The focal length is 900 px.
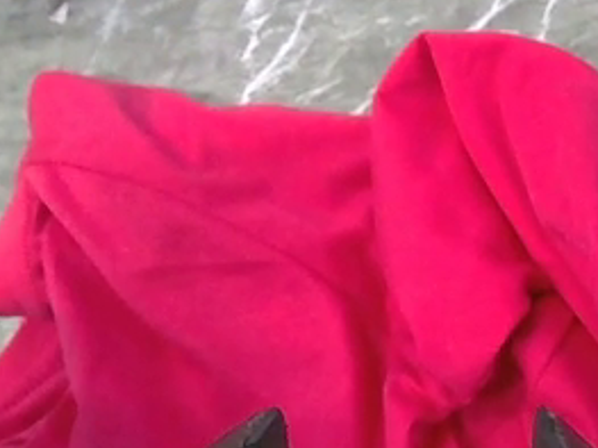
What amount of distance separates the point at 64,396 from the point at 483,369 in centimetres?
16.3

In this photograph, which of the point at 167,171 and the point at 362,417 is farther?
the point at 167,171

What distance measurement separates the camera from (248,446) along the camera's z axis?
0.128m

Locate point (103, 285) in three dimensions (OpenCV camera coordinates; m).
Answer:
(-0.068, 0.023, 0.330)

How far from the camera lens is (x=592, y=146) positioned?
250mm

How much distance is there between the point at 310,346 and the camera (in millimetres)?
299

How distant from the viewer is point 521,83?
0.273m

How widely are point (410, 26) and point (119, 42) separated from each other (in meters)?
0.130

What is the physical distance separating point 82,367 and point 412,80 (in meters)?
0.148

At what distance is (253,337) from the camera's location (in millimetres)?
307

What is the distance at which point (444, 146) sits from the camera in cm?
29.2

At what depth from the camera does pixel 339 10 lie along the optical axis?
1.221 ft

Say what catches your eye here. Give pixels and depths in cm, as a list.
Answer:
- bunched cloth [487, 262]: 27.5 cm

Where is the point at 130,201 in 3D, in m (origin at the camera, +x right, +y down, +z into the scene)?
(-0.059, -0.007, 0.337)

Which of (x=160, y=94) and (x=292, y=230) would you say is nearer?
(x=292, y=230)

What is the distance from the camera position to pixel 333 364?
0.293 metres

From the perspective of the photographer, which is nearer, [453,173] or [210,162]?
[453,173]
